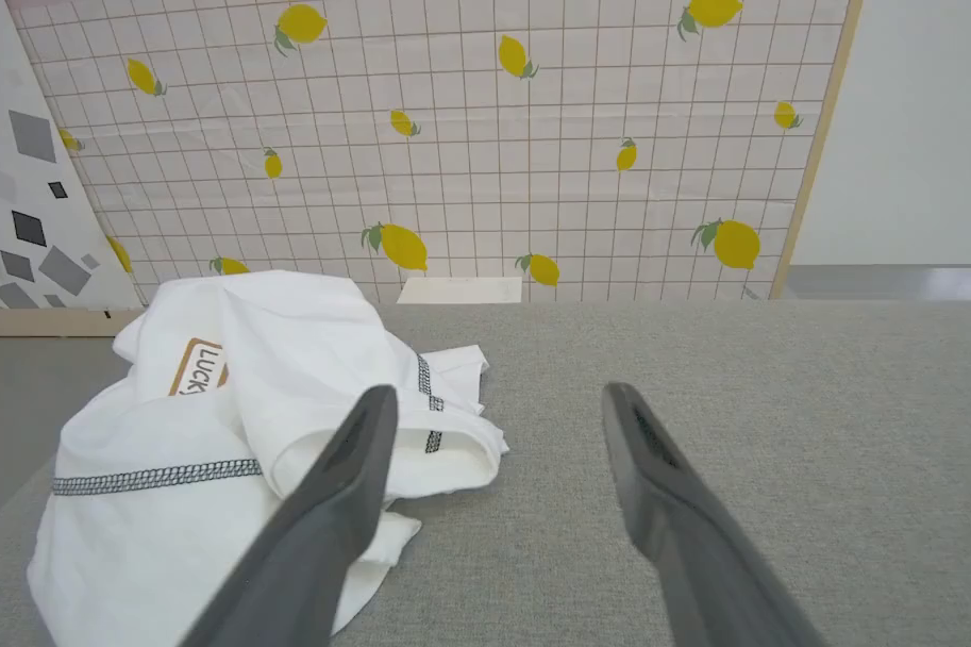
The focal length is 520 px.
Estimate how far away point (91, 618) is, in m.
0.206
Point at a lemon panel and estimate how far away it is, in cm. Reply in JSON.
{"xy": [546, 160], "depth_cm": 84.6}
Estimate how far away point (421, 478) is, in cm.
25.3
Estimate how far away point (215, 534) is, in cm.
21.2
